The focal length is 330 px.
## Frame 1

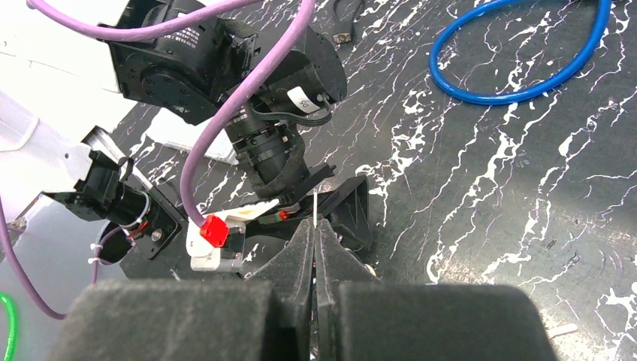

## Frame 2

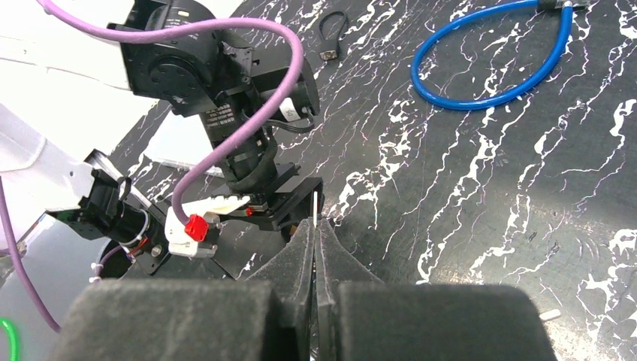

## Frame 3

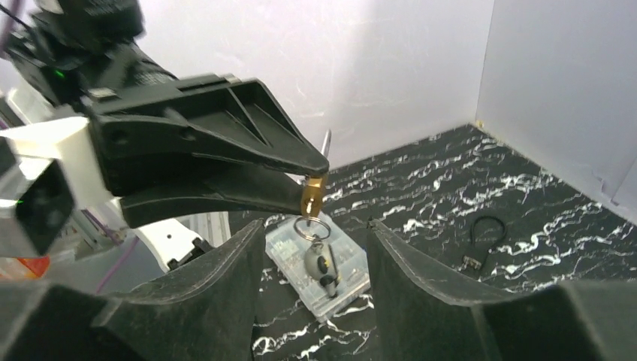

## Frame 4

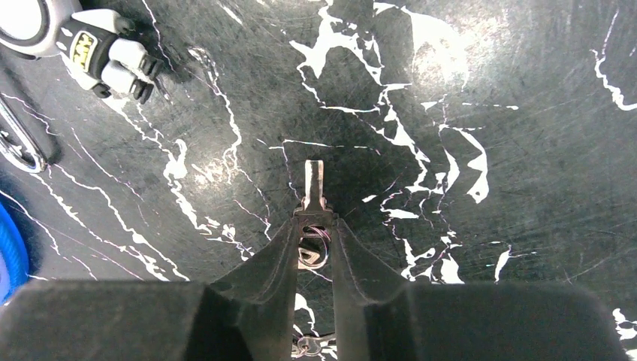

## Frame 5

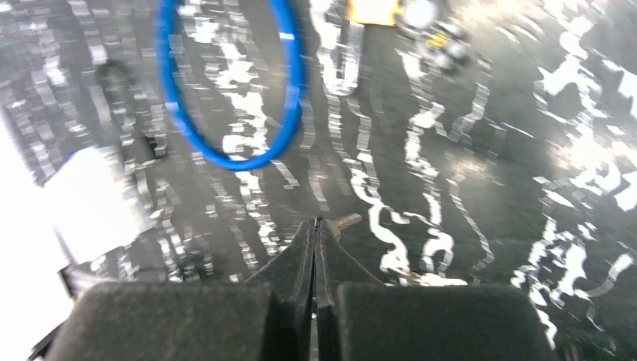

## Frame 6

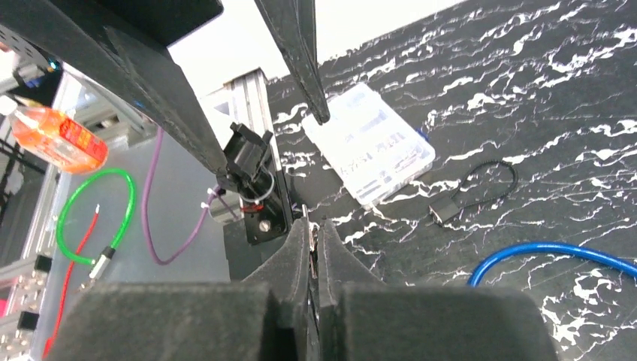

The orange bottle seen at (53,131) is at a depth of 0.638 m.
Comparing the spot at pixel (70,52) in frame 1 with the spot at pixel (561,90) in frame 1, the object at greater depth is the spot at pixel (561,90) in frame 1.
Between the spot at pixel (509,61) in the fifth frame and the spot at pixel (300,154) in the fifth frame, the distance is 0.178 m.
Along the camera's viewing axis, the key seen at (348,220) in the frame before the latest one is 0.302 m out.
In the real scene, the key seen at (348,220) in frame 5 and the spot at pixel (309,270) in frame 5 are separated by 0.216 m, point to point.
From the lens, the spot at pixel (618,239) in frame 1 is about 0.299 m away.
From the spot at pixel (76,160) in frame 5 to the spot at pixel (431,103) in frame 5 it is 0.460 m.
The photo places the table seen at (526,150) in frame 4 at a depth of 0.122 m.
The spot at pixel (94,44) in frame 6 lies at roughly 0.117 m from the camera.
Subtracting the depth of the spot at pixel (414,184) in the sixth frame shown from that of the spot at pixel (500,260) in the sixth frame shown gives -0.091 m.
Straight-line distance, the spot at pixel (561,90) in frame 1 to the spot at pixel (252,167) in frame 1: 0.369 m.
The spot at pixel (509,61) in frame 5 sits 0.205 m from the camera.
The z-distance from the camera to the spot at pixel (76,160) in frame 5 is 0.438 m.
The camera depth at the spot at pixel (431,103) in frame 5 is 0.235 m.
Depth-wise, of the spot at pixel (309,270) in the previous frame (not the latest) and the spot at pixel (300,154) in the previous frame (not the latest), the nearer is the spot at pixel (309,270) in the previous frame (not the latest).
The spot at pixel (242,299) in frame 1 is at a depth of 0.033 m.
